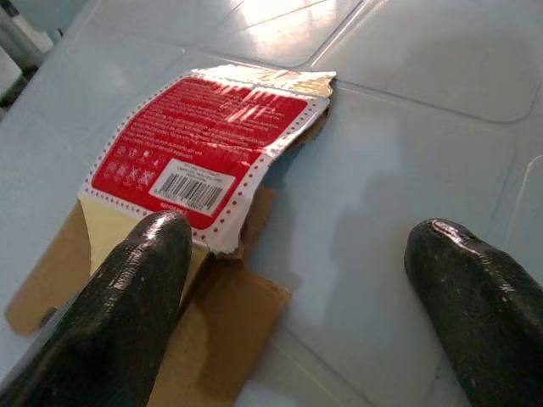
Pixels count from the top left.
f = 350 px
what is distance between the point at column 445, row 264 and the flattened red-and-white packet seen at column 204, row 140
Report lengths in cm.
10.0 cm
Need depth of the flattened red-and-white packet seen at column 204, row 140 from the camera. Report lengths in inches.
5.5 in
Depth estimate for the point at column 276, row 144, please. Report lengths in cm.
13.0 cm
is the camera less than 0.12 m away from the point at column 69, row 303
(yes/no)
Yes
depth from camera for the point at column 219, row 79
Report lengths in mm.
173 mm
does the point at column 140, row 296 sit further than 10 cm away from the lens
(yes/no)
No
